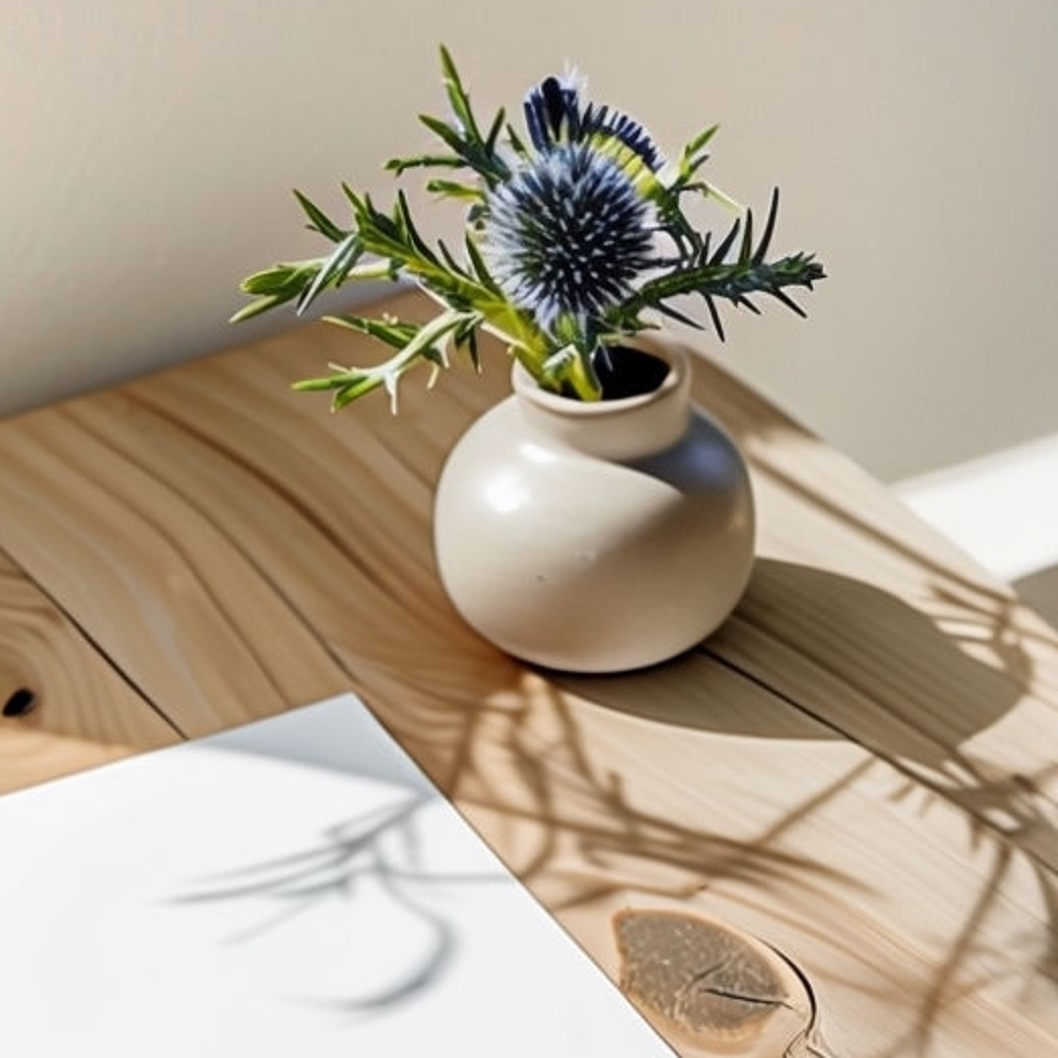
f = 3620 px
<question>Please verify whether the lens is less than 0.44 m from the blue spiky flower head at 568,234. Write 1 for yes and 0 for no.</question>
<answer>0</answer>
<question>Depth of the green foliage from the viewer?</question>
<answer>0.948 m</answer>
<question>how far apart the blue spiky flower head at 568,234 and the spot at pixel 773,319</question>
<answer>0.453 m</answer>
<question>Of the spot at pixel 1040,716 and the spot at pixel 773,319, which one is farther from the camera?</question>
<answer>the spot at pixel 773,319</answer>
